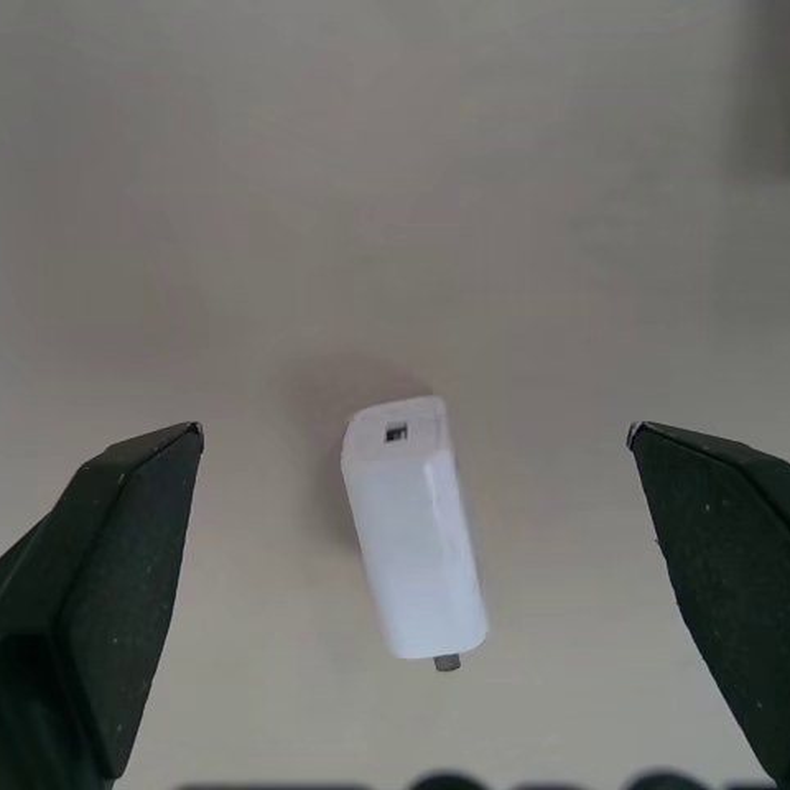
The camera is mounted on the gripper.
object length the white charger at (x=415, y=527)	2 in
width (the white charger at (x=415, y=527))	1 in
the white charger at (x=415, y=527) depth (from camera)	5 in
